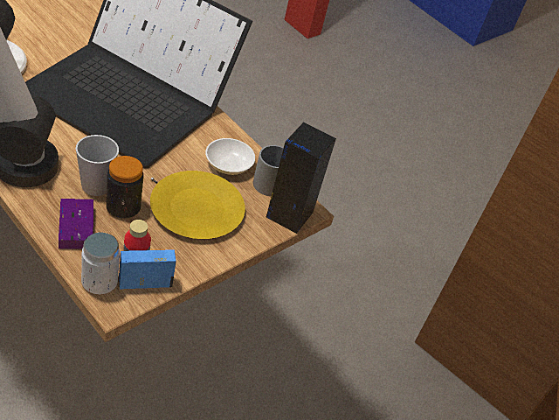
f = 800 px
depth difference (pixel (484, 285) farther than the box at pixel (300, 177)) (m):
0.6
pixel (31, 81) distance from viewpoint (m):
1.7
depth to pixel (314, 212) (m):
1.6
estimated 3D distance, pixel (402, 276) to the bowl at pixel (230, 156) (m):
1.0
